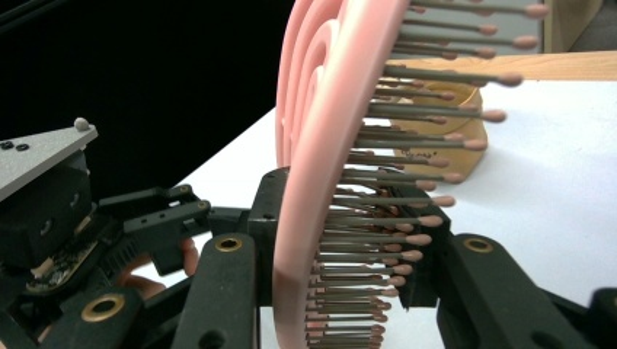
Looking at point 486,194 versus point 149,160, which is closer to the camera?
point 486,194

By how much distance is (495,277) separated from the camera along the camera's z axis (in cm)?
6.1

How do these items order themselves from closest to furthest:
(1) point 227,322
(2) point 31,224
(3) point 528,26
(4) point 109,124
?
(1) point 227,322
(2) point 31,224
(4) point 109,124
(3) point 528,26

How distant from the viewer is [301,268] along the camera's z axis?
0.204 ft

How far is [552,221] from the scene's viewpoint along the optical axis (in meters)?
0.225

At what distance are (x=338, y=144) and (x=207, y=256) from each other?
0.123 feet

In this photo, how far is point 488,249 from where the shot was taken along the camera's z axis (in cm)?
7.0

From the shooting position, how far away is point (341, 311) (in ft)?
0.282

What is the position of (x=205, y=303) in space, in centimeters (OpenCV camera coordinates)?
(-1.7, 2.2, 5.4)

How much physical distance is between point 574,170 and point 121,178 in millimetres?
1119

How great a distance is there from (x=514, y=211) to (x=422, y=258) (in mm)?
211

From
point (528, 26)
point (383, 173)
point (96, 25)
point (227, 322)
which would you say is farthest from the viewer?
point (528, 26)

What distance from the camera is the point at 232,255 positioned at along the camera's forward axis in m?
0.067

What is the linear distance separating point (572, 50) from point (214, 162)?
5.307 feet

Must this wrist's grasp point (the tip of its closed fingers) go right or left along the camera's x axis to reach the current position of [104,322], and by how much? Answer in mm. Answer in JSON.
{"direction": "left", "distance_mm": 42}

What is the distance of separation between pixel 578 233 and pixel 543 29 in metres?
1.332

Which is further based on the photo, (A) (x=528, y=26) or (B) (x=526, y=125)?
(A) (x=528, y=26)

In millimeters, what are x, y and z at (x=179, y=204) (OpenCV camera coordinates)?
(-81, 19, 198)

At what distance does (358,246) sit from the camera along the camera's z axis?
79 millimetres

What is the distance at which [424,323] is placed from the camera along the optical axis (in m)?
0.211

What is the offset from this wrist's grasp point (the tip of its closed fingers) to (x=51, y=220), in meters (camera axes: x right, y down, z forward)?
(-0.132, 0.016, 0.039)

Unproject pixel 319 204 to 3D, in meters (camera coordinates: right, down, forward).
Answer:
(0.002, 0.005, 0.056)

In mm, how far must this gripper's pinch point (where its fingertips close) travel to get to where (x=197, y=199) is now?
126

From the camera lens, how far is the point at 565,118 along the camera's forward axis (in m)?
0.290

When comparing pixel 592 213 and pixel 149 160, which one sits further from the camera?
pixel 149 160

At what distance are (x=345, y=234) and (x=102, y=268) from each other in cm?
15.1

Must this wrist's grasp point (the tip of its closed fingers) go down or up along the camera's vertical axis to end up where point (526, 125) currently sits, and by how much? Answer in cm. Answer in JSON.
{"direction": "up", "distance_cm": 5.3}
